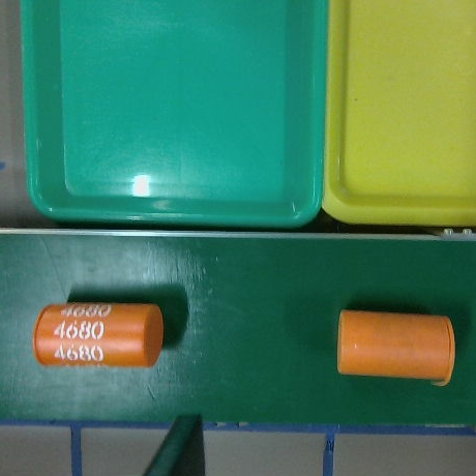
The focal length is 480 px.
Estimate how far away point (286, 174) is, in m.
0.427
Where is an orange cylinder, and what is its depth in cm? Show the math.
Location: (75, 333)
Edge pixels: (33, 334), (162, 334)
Size in the image = 162 − 33 = 129 px
True size ≈ 9.3 cm
Depth = focal length × true size ÷ size in the image = 480 × 9.3 ÷ 129 = 34.6 cm
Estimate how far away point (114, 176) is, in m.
0.430
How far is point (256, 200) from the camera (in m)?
0.431
